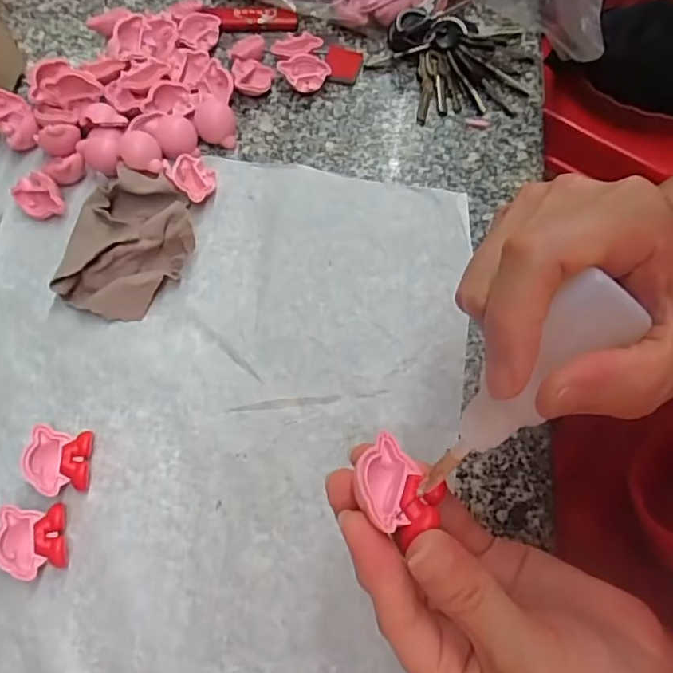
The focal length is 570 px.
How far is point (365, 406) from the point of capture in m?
0.332

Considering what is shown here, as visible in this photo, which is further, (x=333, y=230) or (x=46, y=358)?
(x=333, y=230)

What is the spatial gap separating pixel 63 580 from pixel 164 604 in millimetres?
55

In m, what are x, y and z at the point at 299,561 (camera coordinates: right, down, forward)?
(-0.019, 0.119, 0.300)

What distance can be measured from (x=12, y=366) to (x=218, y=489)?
5.77 inches

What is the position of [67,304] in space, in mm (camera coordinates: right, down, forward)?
(-167, -20, 351)

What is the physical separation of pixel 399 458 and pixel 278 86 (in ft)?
1.065

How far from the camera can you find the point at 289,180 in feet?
1.279

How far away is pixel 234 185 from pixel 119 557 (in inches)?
9.61

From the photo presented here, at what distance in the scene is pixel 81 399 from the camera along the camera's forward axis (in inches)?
13.11

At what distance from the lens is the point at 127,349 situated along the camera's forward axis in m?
0.343

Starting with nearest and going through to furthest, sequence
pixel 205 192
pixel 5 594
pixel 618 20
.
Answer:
pixel 5 594, pixel 205 192, pixel 618 20

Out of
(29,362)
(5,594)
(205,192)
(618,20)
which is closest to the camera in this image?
(5,594)

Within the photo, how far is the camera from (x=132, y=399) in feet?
1.090

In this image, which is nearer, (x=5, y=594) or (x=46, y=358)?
(x=5, y=594)

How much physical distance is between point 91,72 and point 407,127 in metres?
0.232

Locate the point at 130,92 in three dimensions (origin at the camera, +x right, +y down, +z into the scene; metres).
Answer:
(-0.147, -0.173, 0.401)

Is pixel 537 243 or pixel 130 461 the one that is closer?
pixel 537 243

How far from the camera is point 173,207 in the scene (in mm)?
349

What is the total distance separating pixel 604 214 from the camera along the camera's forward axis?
16.1 centimetres

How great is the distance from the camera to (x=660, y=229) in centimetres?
16.4

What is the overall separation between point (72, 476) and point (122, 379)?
0.060 metres

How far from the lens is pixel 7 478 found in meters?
0.315
